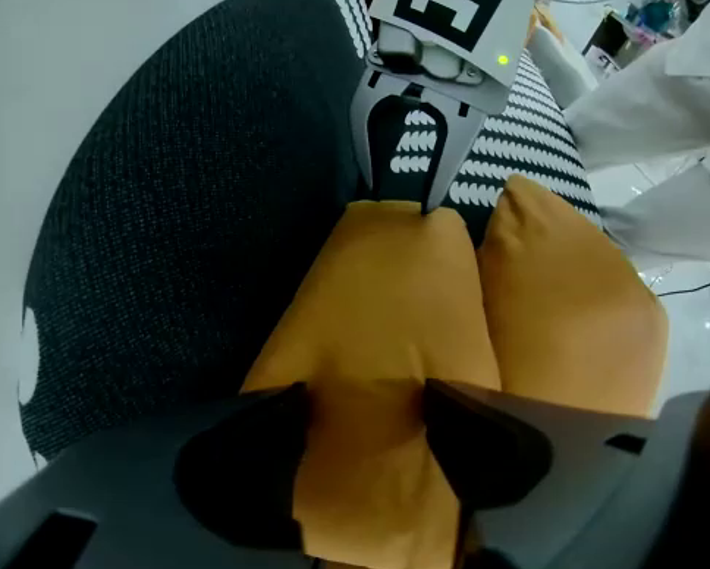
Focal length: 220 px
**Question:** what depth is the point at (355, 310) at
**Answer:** 13.7 centimetres

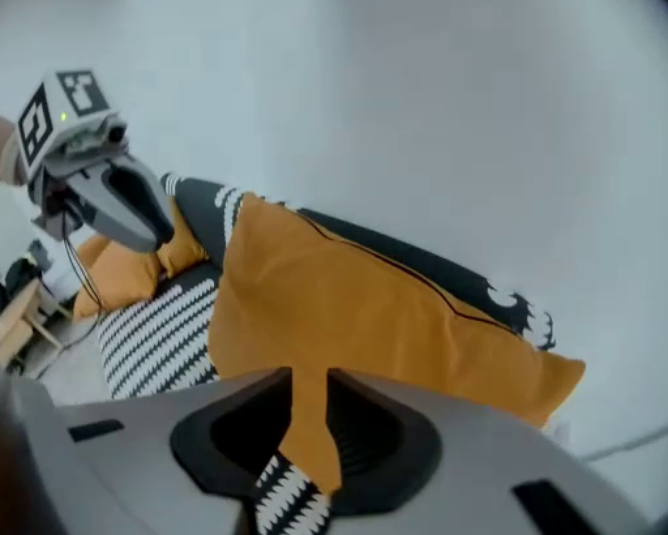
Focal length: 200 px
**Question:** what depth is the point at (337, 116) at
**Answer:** 25.6 centimetres

